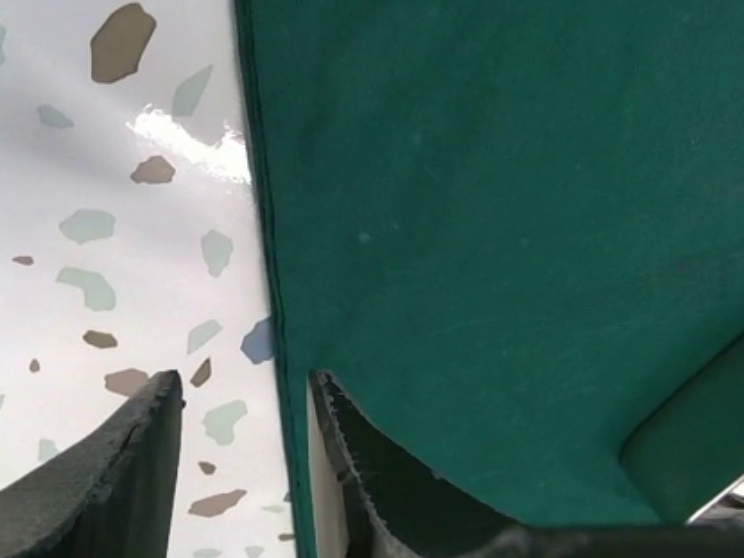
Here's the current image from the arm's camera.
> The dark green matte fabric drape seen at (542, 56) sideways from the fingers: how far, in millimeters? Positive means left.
-79
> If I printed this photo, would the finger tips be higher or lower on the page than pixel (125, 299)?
lower
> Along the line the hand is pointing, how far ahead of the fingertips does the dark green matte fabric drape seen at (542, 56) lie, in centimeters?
8.7
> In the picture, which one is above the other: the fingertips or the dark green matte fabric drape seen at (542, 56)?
the dark green matte fabric drape seen at (542, 56)
